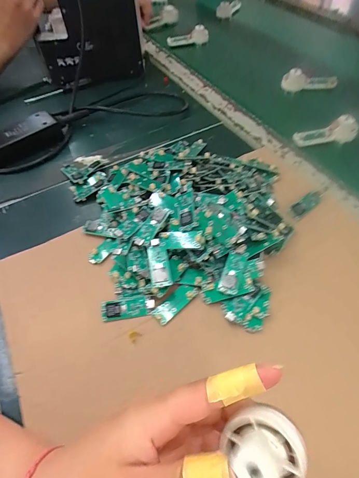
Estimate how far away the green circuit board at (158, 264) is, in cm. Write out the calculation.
Endpoints: (154, 245), (162, 288)
Actual size ~ 4.3 cm
Size in pixels = sqrt((162 - 154)**2 + (288 - 245)**2) = 44 px
Focal length ~ 310 px
Depth = focal length * actual size / size in pixels = 310 * 4.3 / 44 = 30.3 cm
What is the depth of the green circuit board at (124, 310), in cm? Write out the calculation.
Endpoints: (101, 312), (155, 304)
Actual size ~ 5.4 cm
Size in pixels = sqrt((155 - 101)**2 + (312 - 304)**2) = 55 px
Depth = focal length * actual size / size in pixels = 310 * 5.4 / 55 = 30.4 cm
